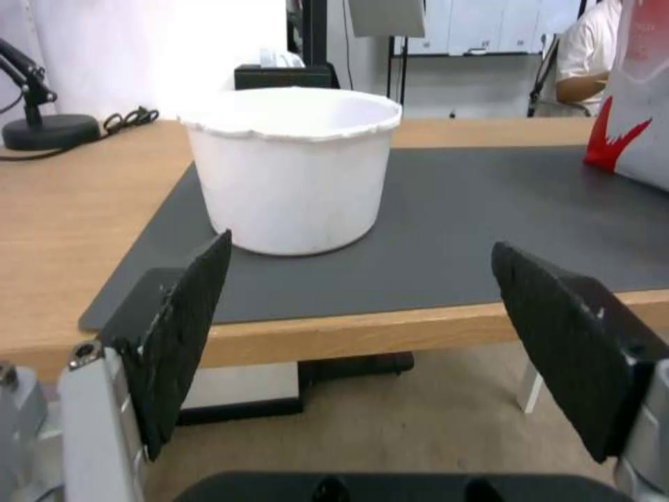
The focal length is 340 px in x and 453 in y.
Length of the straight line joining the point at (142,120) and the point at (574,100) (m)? 2.13
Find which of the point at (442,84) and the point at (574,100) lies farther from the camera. point at (442,84)
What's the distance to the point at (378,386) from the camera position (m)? 1.28
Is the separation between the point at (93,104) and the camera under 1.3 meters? Yes
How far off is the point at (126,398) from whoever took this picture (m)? 0.07
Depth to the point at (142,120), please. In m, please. 0.77
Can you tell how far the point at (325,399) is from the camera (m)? 1.23
